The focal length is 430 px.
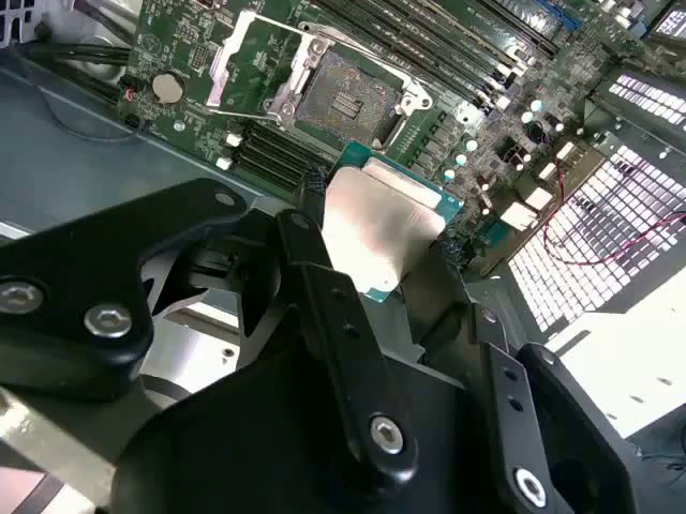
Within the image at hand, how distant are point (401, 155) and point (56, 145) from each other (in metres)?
0.227

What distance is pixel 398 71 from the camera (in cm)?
28.2

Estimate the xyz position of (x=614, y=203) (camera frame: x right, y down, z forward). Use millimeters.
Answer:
(168, -31, 259)

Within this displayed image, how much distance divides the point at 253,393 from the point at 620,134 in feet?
0.992

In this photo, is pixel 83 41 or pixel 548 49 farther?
pixel 83 41

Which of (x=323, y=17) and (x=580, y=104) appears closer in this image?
(x=323, y=17)

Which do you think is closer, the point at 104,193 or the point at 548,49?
the point at 104,193

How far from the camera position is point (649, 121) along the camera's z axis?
0.780ft

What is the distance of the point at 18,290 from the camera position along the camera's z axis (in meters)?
0.061

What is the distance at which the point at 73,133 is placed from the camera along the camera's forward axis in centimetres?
27.0

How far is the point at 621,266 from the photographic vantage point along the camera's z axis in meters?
0.236

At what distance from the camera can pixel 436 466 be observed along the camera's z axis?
6.9 cm

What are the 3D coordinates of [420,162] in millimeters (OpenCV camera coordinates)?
(60, -70, 320)

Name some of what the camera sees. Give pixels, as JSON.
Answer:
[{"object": "cpu cover", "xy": [241, 59]}]

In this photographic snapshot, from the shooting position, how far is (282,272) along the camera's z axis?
94mm

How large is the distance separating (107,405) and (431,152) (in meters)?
0.289

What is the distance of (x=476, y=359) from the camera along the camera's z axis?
0.319ft

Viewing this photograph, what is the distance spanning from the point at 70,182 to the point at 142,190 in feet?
0.131
